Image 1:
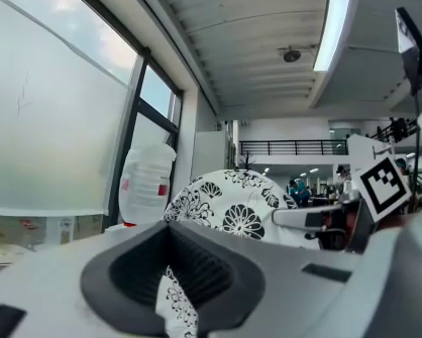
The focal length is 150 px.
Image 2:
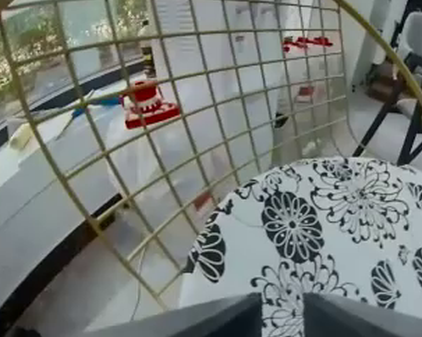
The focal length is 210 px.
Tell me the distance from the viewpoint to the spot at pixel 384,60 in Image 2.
Roughly 1.84 m
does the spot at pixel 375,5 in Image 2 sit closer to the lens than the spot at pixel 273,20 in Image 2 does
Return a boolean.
False
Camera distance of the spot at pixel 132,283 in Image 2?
Roughly 0.68 m
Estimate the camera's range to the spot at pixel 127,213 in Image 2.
Roughly 0.80 m
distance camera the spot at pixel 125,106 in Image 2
Roughly 0.49 m
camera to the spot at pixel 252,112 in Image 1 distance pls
Roughly 2.87 m
